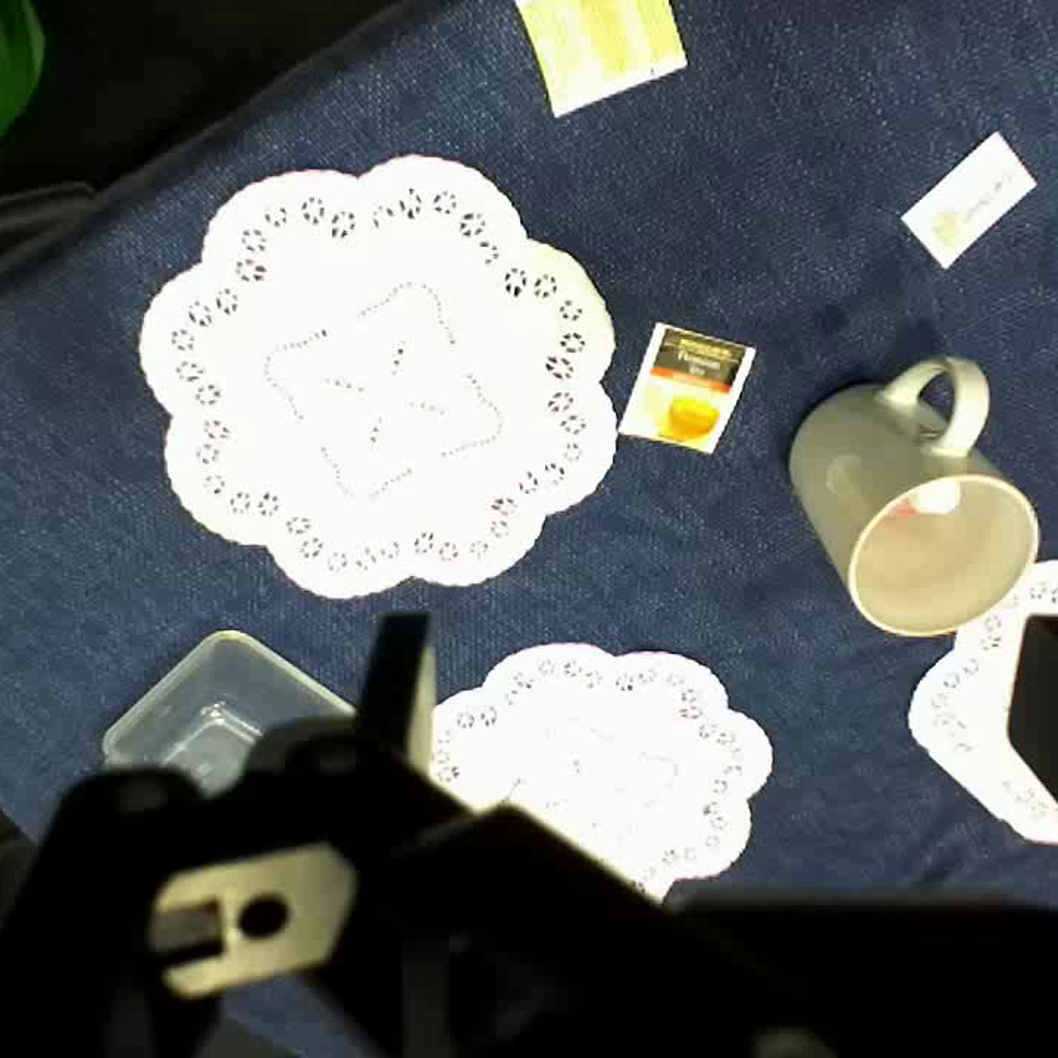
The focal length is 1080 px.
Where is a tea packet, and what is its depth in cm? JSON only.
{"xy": [688, 384], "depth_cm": 58.0}
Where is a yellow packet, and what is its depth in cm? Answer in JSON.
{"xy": [604, 43], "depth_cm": 49.1}
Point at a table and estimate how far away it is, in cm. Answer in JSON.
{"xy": [772, 221], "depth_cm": 54.1}
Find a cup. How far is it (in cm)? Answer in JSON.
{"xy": [847, 465], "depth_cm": 53.7}
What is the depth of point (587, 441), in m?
0.592
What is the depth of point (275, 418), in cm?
57.4
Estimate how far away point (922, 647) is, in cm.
69.4
